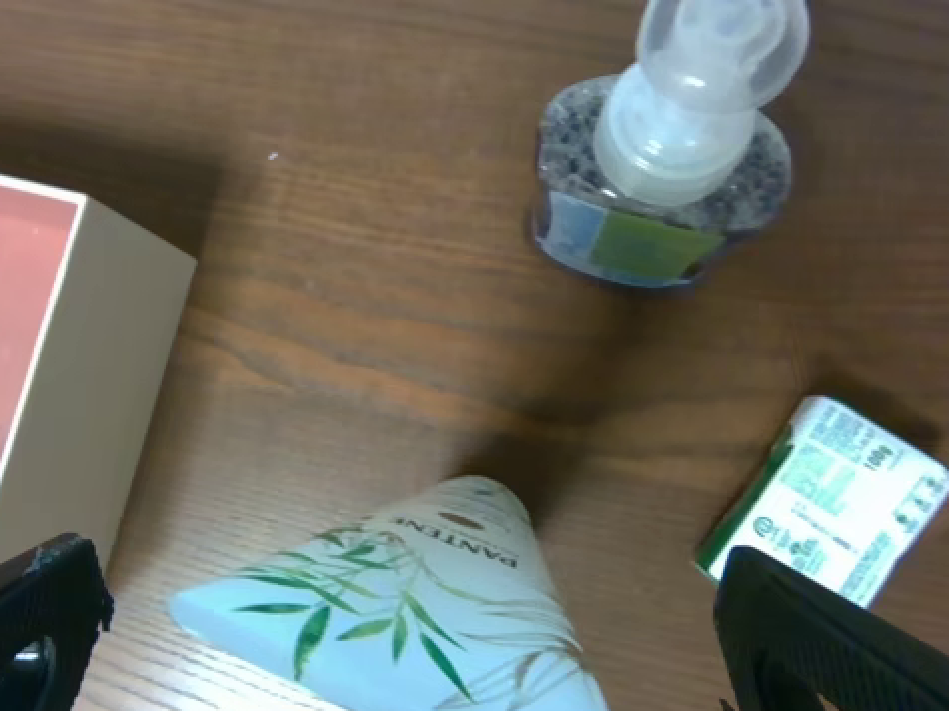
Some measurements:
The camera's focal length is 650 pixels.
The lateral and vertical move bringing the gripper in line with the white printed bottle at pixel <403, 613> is 0.00m right and 0.02m down.
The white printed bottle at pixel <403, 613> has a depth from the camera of 0.12m.
